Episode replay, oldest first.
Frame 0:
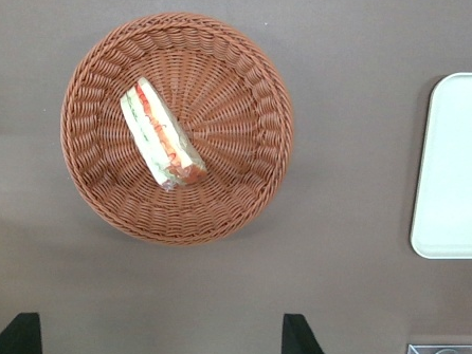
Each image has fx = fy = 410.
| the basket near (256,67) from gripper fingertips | 409 mm |
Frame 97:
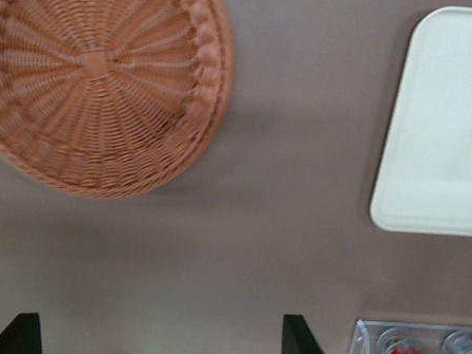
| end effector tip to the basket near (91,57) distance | 374 mm |
